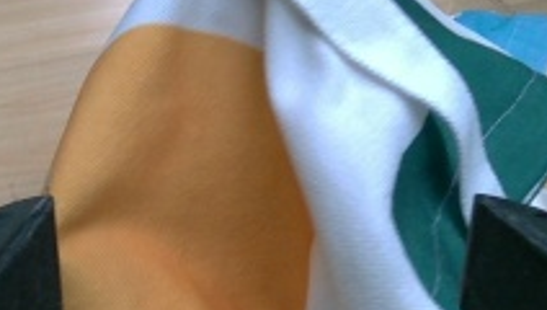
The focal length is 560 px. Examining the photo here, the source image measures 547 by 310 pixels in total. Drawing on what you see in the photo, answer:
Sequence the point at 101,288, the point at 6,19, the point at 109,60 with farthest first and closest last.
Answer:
the point at 6,19
the point at 109,60
the point at 101,288

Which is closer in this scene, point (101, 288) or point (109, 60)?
point (101, 288)

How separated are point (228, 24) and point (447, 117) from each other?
65mm

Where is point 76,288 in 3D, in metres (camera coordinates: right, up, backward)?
(-0.046, -0.031, -0.125)

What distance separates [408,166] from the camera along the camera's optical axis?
0.507 feet

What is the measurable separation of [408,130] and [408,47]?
0.079ft

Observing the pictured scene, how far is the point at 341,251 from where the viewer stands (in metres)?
0.134

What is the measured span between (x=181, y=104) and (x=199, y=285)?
0.053 meters

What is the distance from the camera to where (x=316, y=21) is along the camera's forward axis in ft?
0.503

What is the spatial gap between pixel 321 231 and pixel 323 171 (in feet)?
0.048

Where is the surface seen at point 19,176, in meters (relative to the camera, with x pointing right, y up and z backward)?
(-0.153, -0.013, -0.320)

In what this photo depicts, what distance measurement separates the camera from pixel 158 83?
154 millimetres

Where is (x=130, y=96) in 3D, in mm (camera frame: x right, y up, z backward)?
(-39, 16, -149)

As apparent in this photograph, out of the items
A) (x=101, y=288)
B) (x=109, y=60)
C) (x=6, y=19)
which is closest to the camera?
(x=101, y=288)

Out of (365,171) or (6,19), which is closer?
(365,171)

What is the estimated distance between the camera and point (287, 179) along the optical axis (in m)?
0.175

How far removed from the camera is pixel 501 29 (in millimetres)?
353

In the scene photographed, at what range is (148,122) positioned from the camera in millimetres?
152

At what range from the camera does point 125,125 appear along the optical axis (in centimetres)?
14.7

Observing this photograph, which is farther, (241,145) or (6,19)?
(6,19)

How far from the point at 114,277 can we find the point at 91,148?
0.112 feet

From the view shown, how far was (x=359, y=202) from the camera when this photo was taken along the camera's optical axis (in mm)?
135

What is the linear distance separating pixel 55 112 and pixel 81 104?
24.6cm
